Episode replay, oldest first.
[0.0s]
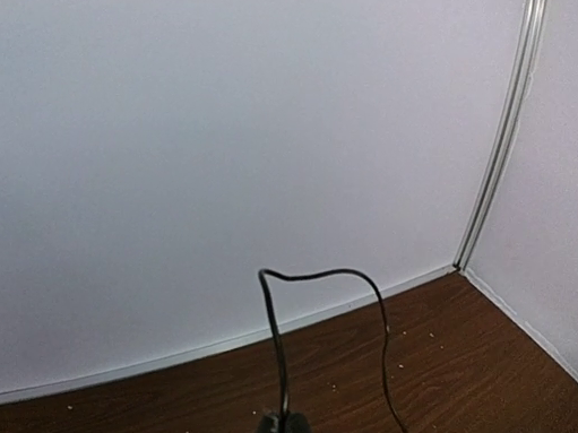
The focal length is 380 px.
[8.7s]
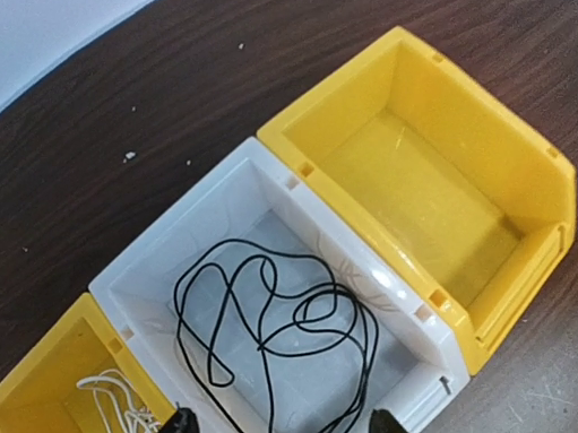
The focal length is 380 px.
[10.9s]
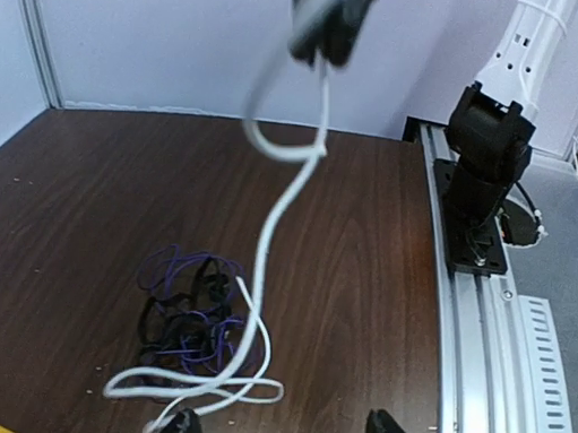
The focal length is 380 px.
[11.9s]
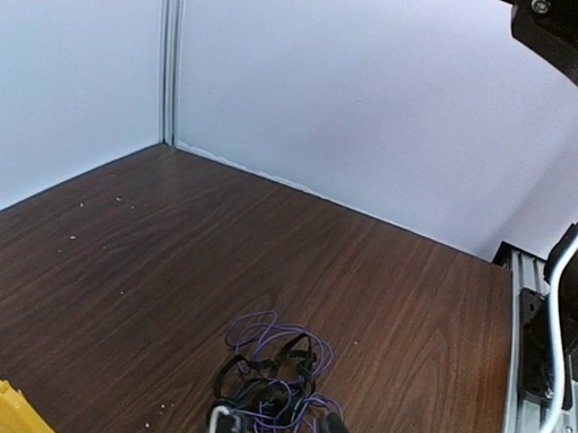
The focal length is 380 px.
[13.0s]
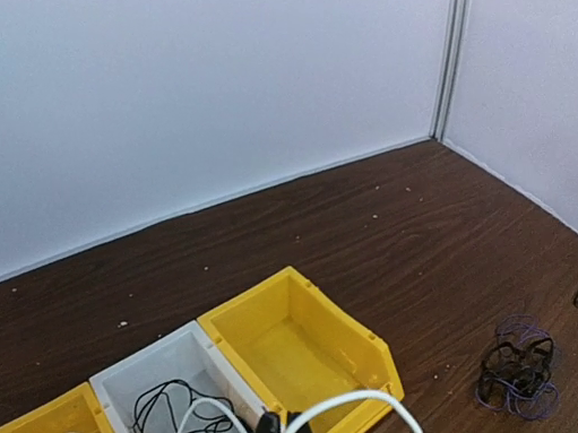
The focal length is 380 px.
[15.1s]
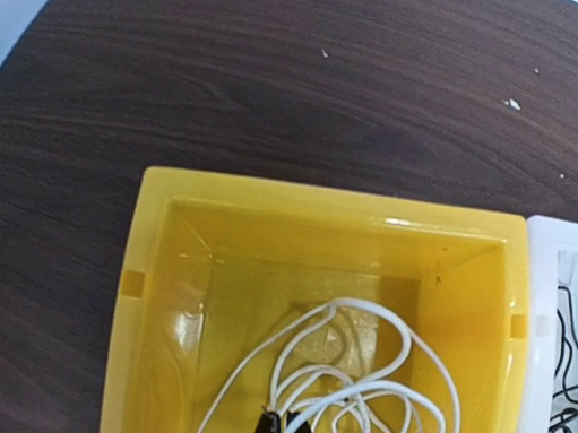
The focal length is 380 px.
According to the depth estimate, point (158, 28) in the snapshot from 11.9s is 676 mm from the camera.
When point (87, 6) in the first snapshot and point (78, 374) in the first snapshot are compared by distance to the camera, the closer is point (87, 6) in the first snapshot.
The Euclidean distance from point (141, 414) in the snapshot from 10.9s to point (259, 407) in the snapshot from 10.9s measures 91 mm.
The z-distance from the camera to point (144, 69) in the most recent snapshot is 215 mm.
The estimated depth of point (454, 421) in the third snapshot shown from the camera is 248 mm.
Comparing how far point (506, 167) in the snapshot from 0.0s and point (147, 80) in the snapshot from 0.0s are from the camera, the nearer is point (147, 80) in the snapshot from 0.0s.
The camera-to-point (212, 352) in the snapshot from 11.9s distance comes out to 331 mm.
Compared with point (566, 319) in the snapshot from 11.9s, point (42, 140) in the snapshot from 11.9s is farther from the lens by 215 mm.
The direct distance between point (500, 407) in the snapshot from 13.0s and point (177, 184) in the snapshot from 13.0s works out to 568 mm.
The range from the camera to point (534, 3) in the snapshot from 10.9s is 273 mm.
